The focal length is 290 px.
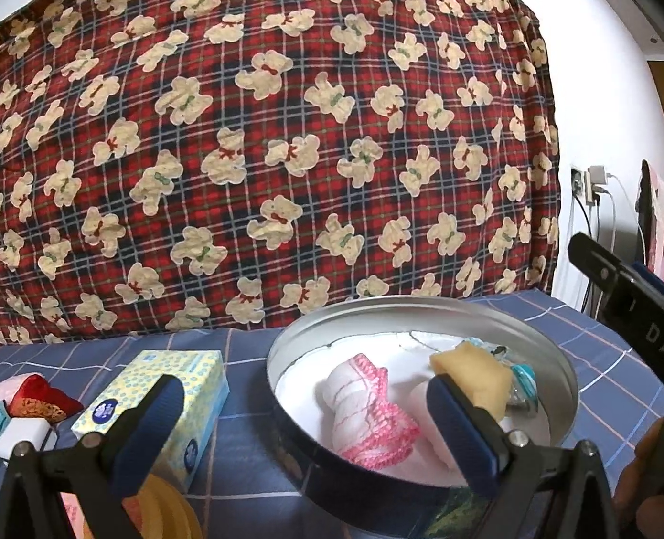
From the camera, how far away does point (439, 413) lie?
9.5 centimetres

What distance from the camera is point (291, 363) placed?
0.285 m

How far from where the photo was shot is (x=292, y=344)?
0.930 feet

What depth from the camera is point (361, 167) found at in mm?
403

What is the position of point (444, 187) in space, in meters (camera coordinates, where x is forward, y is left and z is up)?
(0.449, -0.187, 0.138)

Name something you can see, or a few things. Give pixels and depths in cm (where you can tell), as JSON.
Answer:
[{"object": "white block", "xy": [25, 427]}, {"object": "plastic packet", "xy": [519, 387], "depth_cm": 19.3}, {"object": "teddy-print blanket", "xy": [265, 158], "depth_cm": 35.7}, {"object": "red pouch", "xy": [38, 399]}, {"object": "tan sponge", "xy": [471, 373], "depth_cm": 19.5}, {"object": "rolled white-and-pink cloth", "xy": [361, 416], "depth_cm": 17.9}]

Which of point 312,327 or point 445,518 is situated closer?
point 445,518

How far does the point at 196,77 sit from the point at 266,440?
425 millimetres

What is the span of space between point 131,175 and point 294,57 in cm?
26.9

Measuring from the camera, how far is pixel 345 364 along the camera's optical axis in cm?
24.1

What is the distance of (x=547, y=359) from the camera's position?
21.0 cm

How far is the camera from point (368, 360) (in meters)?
0.242

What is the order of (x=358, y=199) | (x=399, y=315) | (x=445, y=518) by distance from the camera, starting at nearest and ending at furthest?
1. (x=445, y=518)
2. (x=399, y=315)
3. (x=358, y=199)

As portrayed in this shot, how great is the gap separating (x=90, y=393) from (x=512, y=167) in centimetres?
77.0

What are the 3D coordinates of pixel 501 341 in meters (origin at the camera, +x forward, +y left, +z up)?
(0.289, -0.198, -0.077)

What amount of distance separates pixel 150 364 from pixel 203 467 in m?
0.105

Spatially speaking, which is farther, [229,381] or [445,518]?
[229,381]

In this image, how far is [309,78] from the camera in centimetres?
34.1
